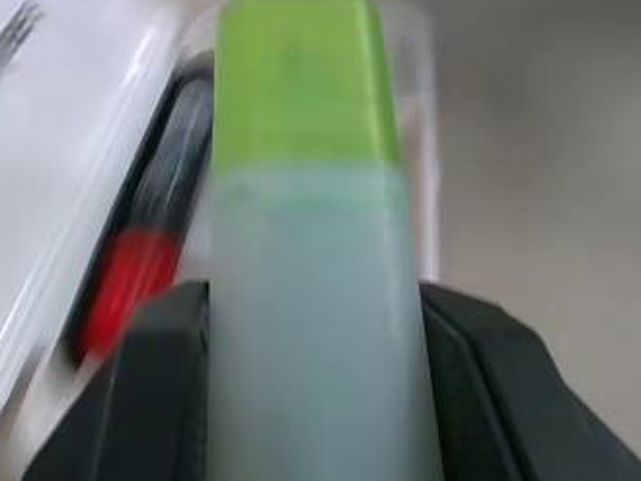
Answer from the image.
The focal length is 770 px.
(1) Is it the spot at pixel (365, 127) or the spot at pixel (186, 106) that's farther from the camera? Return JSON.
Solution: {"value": "spot at pixel (186, 106)"}
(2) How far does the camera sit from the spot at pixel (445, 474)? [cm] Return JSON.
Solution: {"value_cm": 7.6}
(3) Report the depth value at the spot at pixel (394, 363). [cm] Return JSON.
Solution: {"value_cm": 8.1}
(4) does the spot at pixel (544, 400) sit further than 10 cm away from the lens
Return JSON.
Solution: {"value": false}
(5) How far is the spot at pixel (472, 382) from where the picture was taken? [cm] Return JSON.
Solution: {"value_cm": 7.1}
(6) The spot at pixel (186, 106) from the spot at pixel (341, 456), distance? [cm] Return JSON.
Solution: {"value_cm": 17.4}
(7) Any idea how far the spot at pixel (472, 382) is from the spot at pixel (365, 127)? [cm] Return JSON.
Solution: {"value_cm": 3.9}
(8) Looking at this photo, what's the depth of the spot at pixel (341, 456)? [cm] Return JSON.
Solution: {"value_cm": 7.5}
